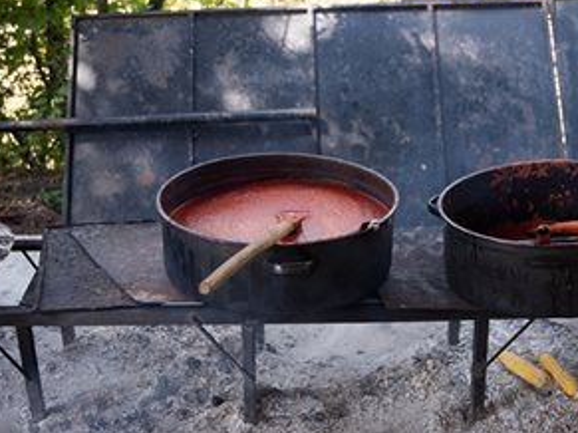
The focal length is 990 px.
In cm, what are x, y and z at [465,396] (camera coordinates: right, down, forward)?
(83, 84, 459)

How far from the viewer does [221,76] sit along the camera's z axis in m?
5.30

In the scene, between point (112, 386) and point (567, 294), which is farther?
point (112, 386)

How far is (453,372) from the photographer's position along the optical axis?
15.7 ft

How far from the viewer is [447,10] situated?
5401 millimetres

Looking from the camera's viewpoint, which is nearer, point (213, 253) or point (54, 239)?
point (213, 253)

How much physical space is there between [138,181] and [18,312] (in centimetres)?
113

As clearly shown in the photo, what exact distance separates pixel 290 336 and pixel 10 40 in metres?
4.06

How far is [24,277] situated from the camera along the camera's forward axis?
6031mm

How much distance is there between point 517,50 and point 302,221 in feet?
6.39

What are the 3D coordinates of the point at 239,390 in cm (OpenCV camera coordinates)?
(-23, 82, 477)

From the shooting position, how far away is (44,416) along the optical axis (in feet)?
15.3

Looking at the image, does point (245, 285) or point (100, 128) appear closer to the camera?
point (245, 285)

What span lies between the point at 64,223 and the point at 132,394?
35.9 inches

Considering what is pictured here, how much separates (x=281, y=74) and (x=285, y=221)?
1.65m

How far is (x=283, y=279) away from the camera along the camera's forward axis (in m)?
3.68

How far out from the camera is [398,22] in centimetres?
538

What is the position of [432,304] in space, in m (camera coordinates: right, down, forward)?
(0.58, 0.36, 3.99)

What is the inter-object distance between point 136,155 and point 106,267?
2.96ft

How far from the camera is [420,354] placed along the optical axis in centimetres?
496

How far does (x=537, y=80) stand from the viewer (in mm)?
5199
